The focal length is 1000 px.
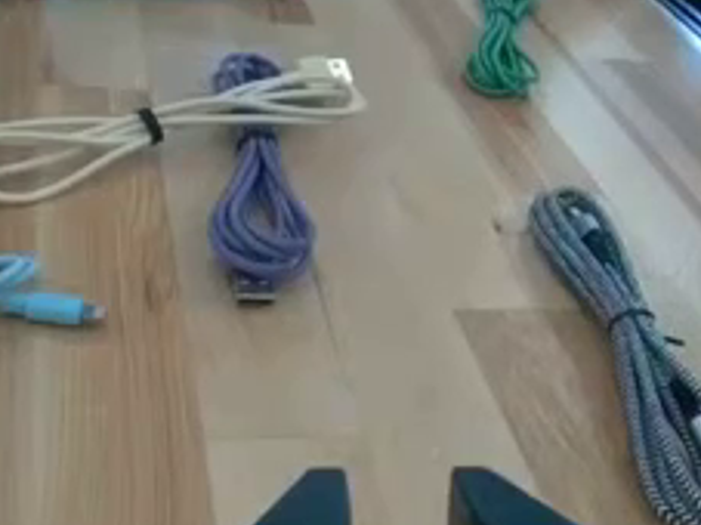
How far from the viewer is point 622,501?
26.9 centimetres

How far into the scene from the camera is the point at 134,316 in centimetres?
29.8

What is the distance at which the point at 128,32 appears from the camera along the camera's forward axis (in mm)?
462

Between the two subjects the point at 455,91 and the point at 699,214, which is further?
the point at 455,91

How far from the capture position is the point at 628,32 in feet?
1.887

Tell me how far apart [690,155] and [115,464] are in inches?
12.30

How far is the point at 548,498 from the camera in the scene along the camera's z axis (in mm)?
265

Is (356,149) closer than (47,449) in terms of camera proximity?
No

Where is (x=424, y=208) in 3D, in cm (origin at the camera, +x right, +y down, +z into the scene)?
(2.7, -2.0, 37.9)

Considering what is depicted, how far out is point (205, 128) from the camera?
1.313ft

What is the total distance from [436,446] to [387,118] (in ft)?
0.642

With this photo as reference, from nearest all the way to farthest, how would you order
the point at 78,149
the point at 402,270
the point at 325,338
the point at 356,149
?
1. the point at 325,338
2. the point at 402,270
3. the point at 78,149
4. the point at 356,149

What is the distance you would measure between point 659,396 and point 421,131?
18.1 centimetres

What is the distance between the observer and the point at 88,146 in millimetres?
375

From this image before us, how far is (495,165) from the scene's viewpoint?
0.417 metres

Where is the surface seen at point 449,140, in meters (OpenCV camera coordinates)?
(0.041, -0.051, 0.429)

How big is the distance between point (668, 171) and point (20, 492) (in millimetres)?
314

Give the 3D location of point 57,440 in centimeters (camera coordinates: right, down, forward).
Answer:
(-7.6, 4.6, 25.2)

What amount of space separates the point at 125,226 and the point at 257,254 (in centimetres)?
4.8

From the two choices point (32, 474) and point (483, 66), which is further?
point (483, 66)

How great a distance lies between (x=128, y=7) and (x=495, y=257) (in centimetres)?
23.5

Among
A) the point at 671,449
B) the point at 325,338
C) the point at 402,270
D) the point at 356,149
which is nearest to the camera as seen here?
the point at 671,449

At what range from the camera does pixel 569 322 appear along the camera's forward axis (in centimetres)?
33.4
